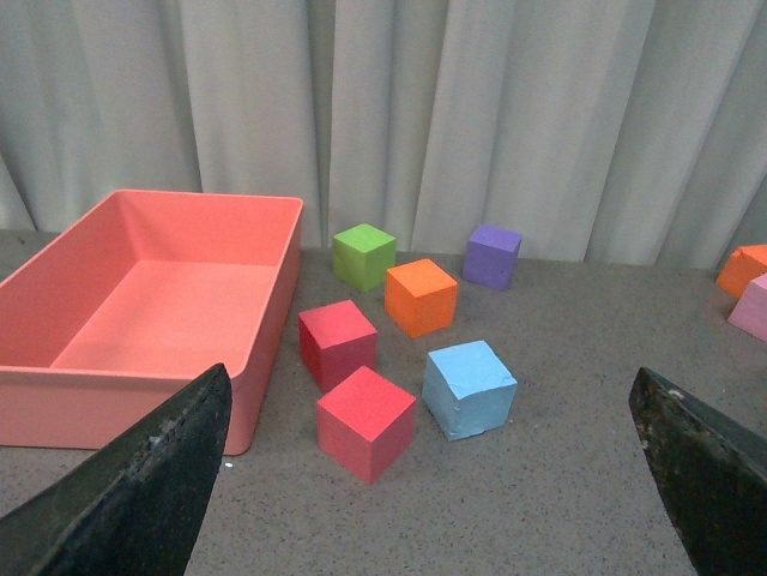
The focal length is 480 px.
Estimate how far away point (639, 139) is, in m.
0.642
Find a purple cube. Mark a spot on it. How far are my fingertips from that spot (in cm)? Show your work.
Where the fingertips would meet: pixel (431, 382), depth ≈ 10.2 cm
Purple cube: pixel (494, 246), depth ≈ 62.7 cm
Ahead = object depth − fingertip depth = 62.7 − 10.2 = 52.5 cm
Right of the fingertips ≈ 13.6 cm
Down from the fingertips ≈ -8.2 cm
Distance = √(ahead² + right² + down²) = √(52.5² + 13.6² + (-8.2)²) = 54.8 cm
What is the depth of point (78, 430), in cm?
38.6
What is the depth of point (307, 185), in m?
0.672
